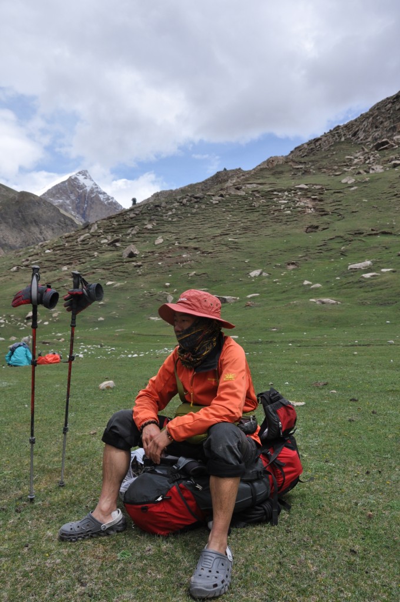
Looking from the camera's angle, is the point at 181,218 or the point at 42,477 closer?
the point at 42,477

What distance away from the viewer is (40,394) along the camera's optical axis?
38.5 feet

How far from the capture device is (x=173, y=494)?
3949 mm

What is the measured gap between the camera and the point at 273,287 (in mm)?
39000

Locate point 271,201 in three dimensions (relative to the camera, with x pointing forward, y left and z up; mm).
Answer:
(66500, -12344, 17221)

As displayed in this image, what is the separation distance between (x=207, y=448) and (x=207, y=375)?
0.90 meters

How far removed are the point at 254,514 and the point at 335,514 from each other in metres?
0.93

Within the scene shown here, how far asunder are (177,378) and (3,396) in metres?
9.08

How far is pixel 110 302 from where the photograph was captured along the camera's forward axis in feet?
133

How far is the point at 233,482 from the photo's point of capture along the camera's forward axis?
11.9 ft

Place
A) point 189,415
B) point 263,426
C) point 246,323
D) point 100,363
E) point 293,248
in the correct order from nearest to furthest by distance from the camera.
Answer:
1. point 189,415
2. point 263,426
3. point 100,363
4. point 246,323
5. point 293,248

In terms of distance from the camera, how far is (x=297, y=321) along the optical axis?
27.2m

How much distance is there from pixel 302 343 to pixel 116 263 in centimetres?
3692

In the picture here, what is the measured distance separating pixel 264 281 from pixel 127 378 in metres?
29.7

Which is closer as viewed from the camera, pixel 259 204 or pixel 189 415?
pixel 189 415

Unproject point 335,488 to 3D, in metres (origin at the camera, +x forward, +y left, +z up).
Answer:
(4.87, -1.71, -2.37)

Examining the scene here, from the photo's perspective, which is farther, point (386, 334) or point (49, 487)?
point (386, 334)

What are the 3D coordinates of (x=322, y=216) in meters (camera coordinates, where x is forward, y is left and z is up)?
(57.41, -18.29, 12.67)

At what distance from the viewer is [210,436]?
12.3 feet

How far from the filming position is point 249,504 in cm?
402

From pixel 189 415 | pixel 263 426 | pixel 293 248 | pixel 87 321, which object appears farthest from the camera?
pixel 293 248

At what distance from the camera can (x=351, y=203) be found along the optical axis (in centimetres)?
5947

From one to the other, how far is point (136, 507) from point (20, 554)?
3.68 feet
